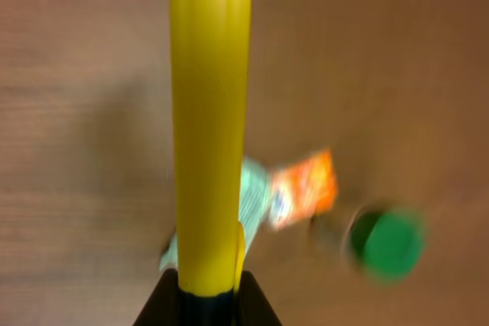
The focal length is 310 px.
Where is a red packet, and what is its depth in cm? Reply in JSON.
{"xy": [305, 187], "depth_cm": 31.3}
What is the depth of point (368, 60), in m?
0.335
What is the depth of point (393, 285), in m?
0.395
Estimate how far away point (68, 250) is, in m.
0.285
